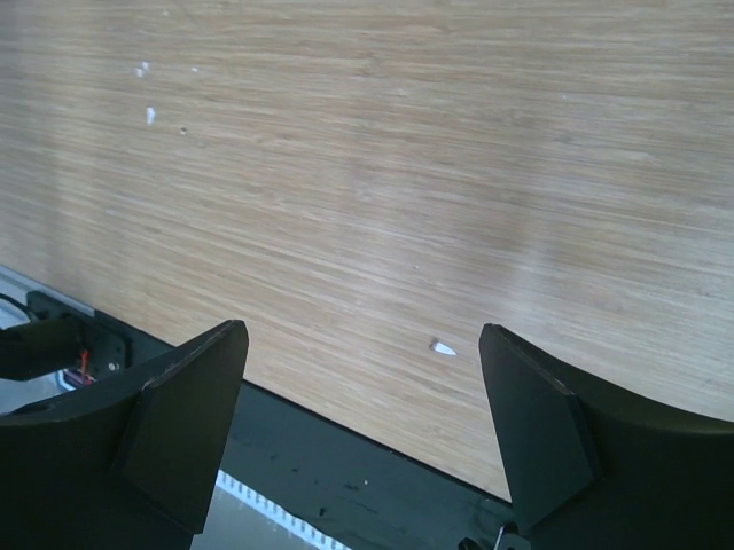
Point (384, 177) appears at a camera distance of 31.8 centimetres.
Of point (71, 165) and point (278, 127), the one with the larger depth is point (71, 165).
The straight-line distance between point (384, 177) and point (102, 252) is 35.5 centimetres.
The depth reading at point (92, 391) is 8.3 centimetres.
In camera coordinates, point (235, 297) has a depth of 40.7 centimetres.
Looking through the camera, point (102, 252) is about 49.3 centimetres away.
